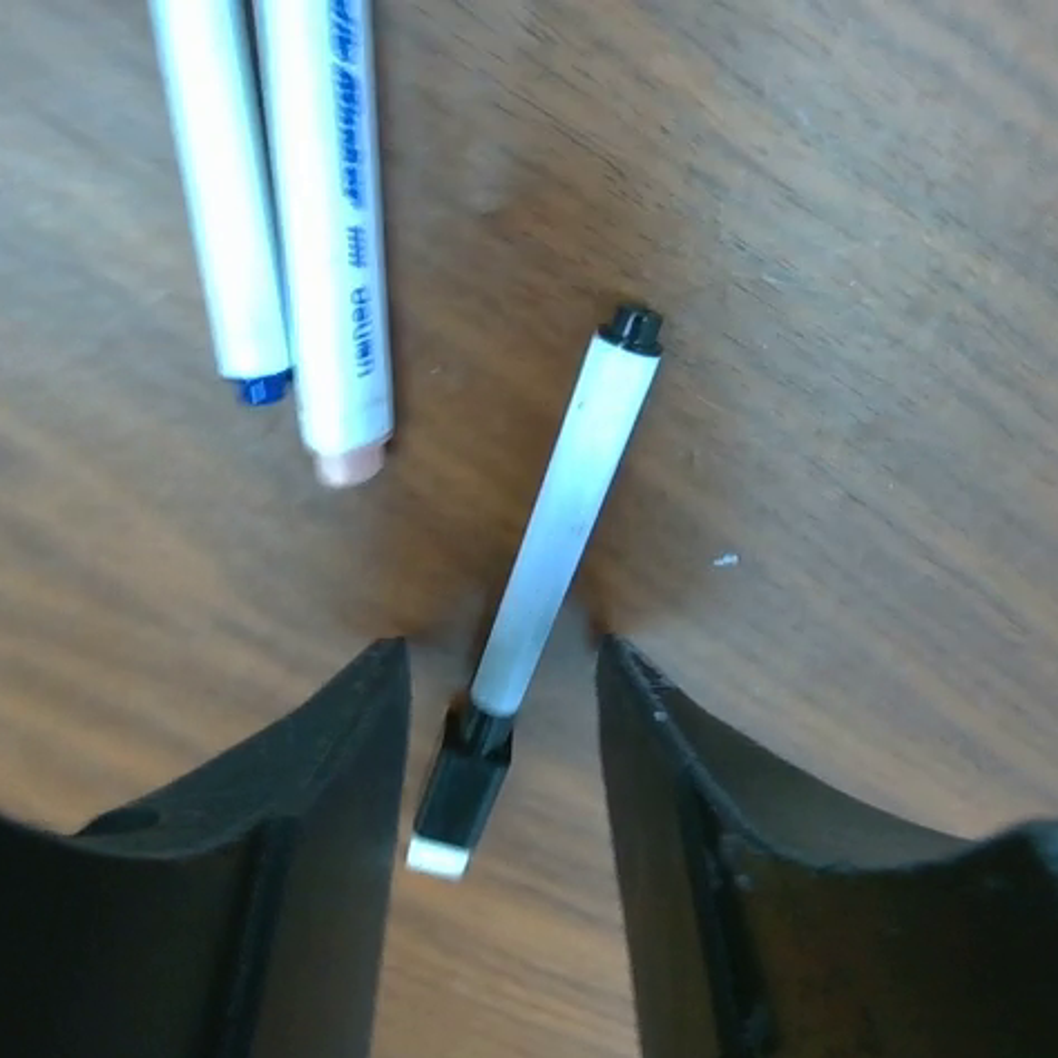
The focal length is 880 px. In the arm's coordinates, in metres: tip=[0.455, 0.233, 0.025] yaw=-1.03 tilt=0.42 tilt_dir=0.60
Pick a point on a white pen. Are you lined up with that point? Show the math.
White pen: at (206, 45)
Where the gripper would land: (500, 655)
Gap right in the picture ≈ -0.035 m
Gap up in the picture ≈ 0.090 m
Picture right, in the arm's axes = (cos(yaw), sin(yaw)) = (cos(-1.03), sin(-1.03)) = (0.515, -0.857)
Picture up, in the arm's axes = (-sin(yaw), cos(yaw)) = (0.857, 0.515)
Move = gap right · picture right + gap up · picture up = -0.035 · (0.515, -0.857) + 0.090 · (0.857, 0.515) = (0.059, 0.076) m
Target = tip + move = (0.455, 0.233) + (0.059, 0.076) = (0.514, 0.309) m
Distance to move = √(0.059² + 0.076²) = 0.096 m
Lined up (within 0.02 m)? 0.096 ≥ 0.02, so no
